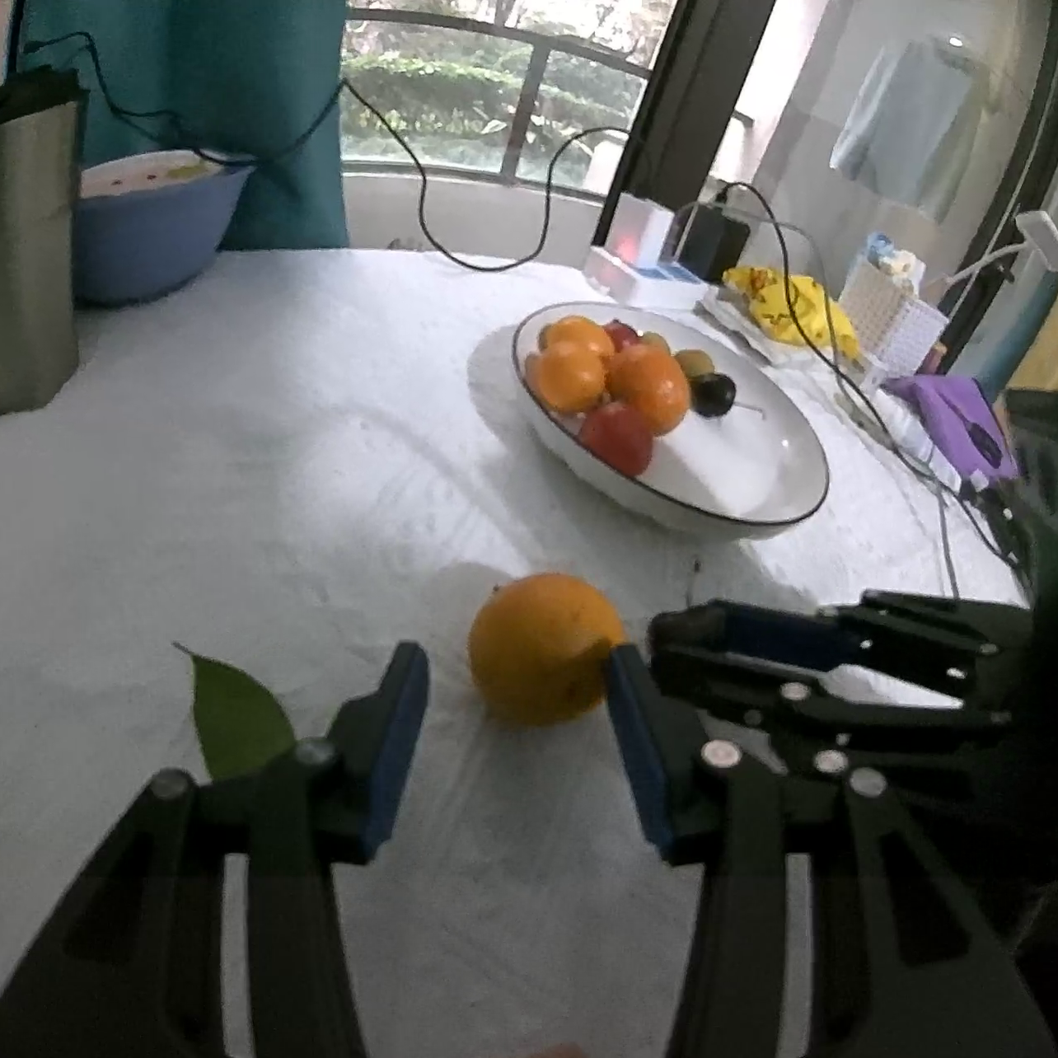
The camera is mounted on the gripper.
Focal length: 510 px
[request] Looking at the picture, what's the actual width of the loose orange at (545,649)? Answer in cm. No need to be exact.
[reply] 4 cm
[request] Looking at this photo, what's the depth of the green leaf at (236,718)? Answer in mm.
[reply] 116 mm
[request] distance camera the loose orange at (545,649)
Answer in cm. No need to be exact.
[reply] 12 cm
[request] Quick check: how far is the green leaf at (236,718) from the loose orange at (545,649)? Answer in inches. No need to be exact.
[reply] 3 in
